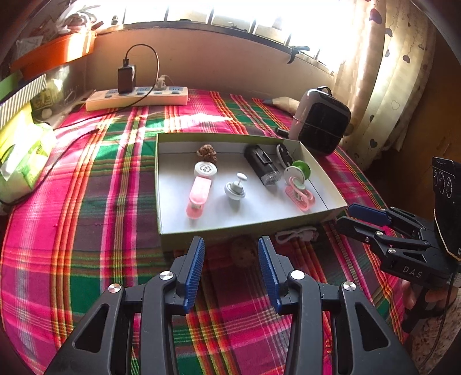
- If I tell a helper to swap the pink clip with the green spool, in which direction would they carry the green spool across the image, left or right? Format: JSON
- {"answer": "left"}
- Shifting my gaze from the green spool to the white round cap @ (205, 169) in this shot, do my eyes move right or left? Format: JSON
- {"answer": "left"}
